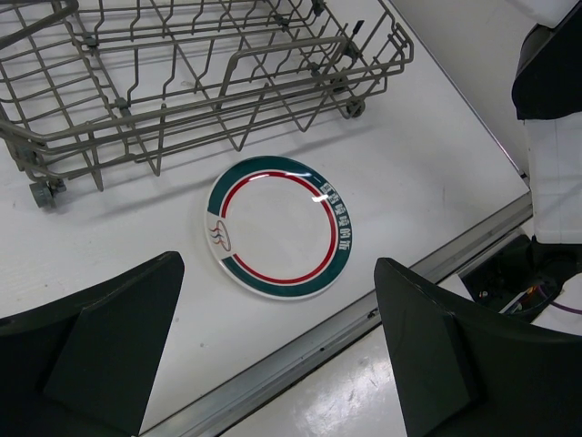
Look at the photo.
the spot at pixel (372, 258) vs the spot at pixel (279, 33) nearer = the spot at pixel (372, 258)
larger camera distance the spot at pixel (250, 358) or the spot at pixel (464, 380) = the spot at pixel (250, 358)
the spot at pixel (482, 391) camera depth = 7 centimeters
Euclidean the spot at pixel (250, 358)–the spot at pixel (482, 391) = 36 centimeters
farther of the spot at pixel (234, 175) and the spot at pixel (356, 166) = the spot at pixel (356, 166)
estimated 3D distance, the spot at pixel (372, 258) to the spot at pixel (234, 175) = 23 centimeters
